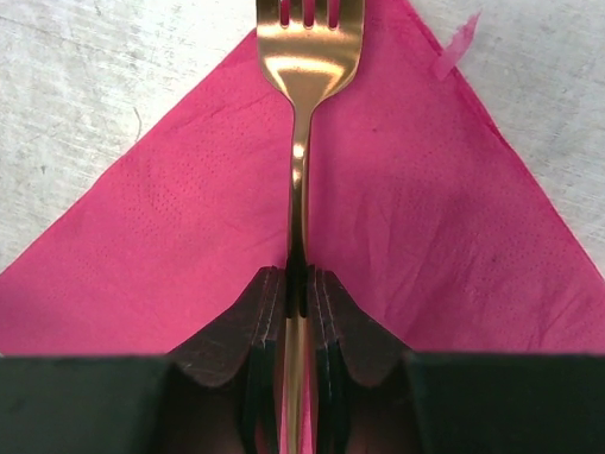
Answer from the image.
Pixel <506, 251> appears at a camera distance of 5.7 in.
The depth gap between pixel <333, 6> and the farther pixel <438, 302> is 1.3 in.
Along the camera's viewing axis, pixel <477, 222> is 5.6 in out.
